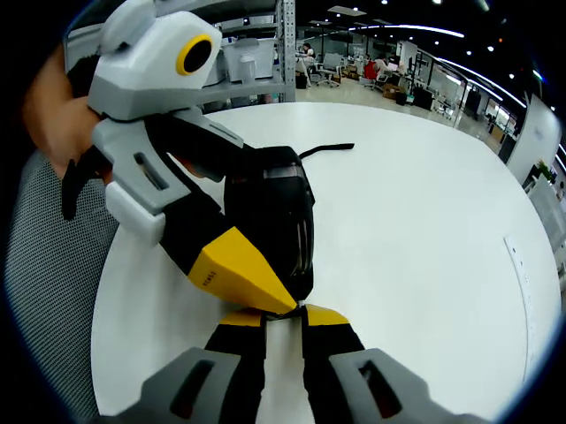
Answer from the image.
The case at column 271, row 208: less than 12 centimetres from camera? (Y/N)
Y

Measure how far point column 424, row 181 and the case at column 271, row 208 are from each other. Round it.
24 centimetres

What is the Euclidean distance between point column 130, row 158 and point column 386, row 77? Round it.
487 centimetres

